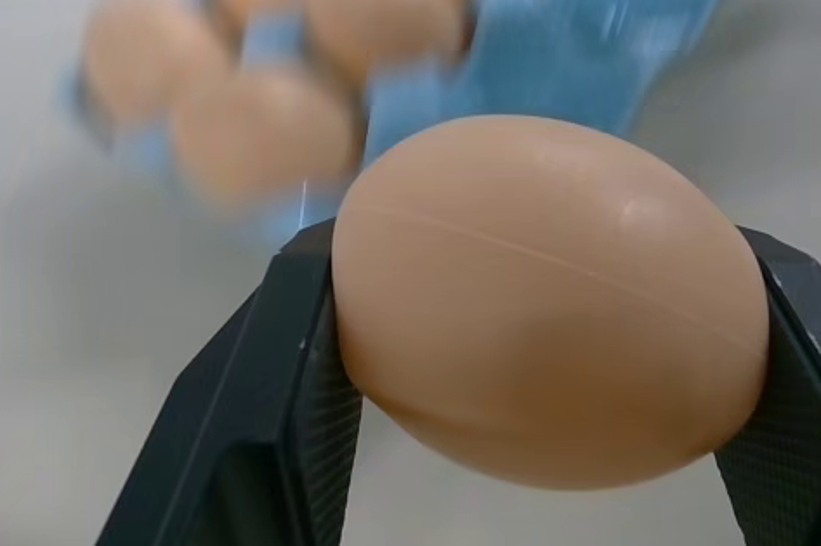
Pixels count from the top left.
How far away from the viewer does the tan egg at 266,132 sit in mm?
Answer:
About 150 mm
Before the grasp: does the tan egg at 266,132 fit within a 91 mm grip aperture? (yes/no)
Answer:
Yes
